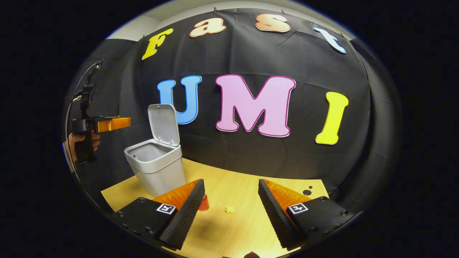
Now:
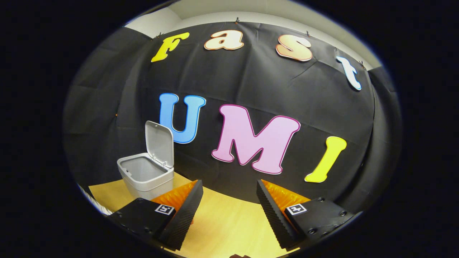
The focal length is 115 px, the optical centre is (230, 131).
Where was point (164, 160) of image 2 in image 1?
[170, 140]
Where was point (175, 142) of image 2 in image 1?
[179, 123]
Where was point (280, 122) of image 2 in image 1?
[275, 81]
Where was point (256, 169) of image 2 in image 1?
[263, 134]
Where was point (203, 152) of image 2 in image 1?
[207, 127]
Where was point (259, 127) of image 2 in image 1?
[257, 90]
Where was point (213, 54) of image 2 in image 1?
[199, 39]
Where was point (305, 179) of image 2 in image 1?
[316, 140]
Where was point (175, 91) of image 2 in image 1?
[171, 77]
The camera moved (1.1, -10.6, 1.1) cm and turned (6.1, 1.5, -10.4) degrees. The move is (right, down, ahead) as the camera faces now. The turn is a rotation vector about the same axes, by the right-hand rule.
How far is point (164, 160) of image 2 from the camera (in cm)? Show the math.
Same point in image 1: (170, 140)
Lens distortion: too large to triangulate
Estimated depth ≈ 43.0 cm
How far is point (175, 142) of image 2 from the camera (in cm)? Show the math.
Same point in image 1: (179, 123)
Lens distortion: too large to triangulate
Estimated depth ≈ 63.0 cm
